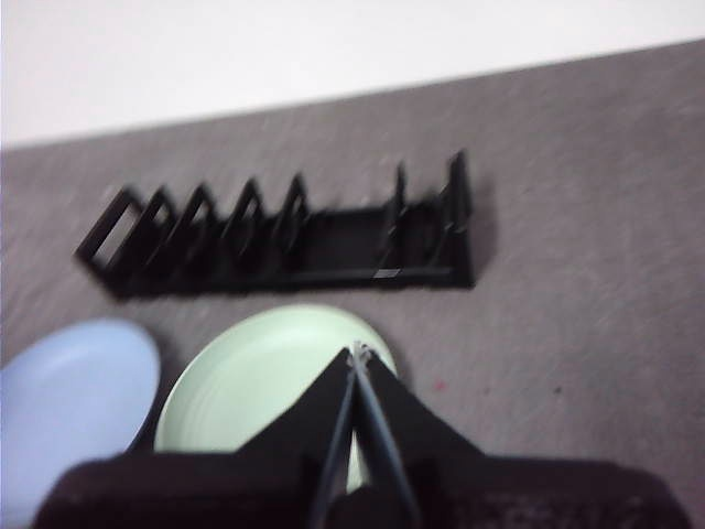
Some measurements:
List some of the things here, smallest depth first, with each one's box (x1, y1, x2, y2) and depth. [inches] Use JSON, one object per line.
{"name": "light green plate", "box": [154, 305, 397, 452], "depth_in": 18.0}
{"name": "light blue plate", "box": [1, 319, 160, 528], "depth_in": 19.1}
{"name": "black dish rack", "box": [76, 152, 475, 299], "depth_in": 19.8}

